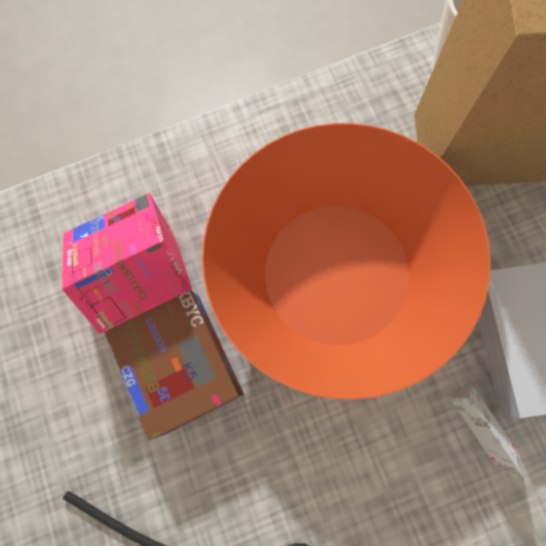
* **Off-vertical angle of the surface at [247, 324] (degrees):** 31
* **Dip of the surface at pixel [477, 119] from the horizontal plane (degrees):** 90
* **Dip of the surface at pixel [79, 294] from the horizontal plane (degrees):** 53
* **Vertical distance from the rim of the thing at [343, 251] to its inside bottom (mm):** 66
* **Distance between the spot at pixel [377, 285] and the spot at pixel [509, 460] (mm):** 155
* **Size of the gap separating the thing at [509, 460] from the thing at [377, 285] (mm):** 40
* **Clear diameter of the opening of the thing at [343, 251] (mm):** 197
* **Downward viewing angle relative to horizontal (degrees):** 76
